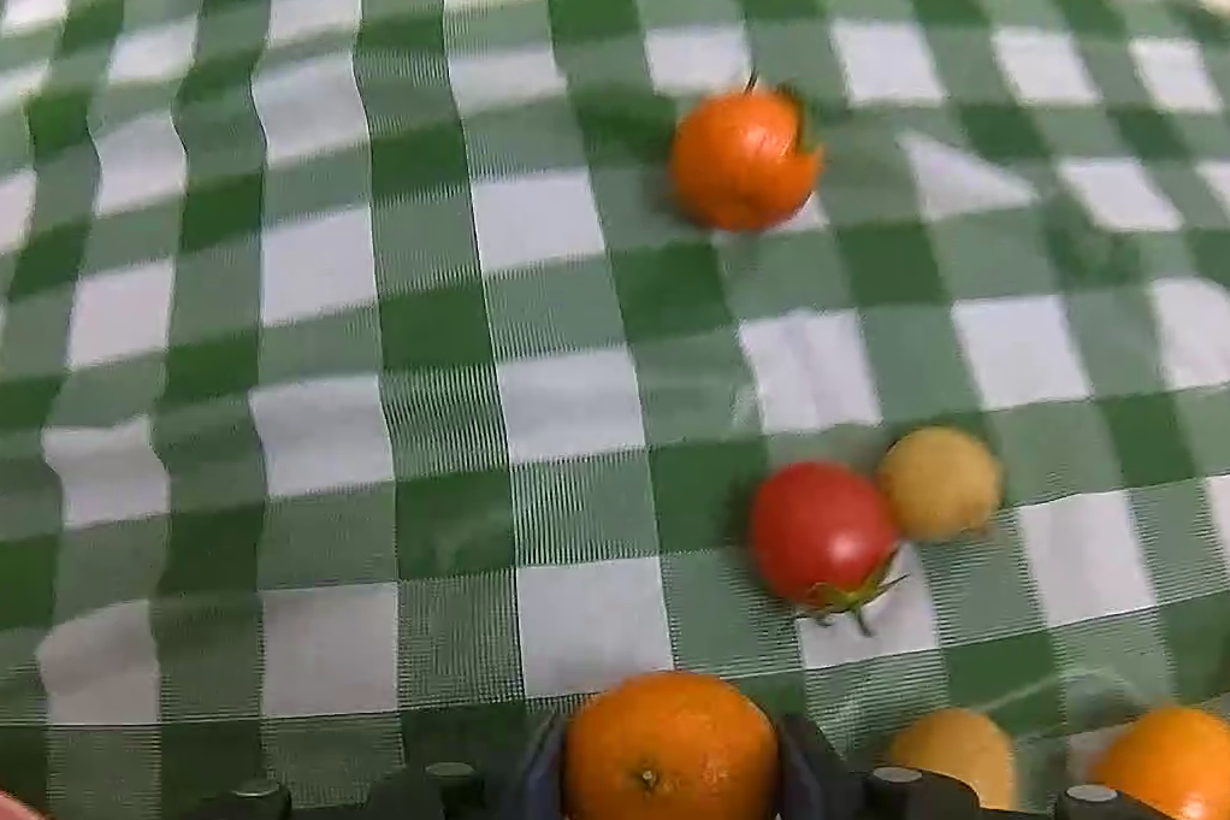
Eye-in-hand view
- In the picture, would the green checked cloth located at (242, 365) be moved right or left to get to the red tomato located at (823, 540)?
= right
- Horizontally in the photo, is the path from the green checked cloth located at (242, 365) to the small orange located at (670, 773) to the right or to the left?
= right
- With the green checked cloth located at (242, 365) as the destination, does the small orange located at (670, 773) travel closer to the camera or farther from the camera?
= farther
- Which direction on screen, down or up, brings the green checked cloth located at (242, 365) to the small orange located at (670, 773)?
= down
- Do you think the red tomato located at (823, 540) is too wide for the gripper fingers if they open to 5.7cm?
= No.
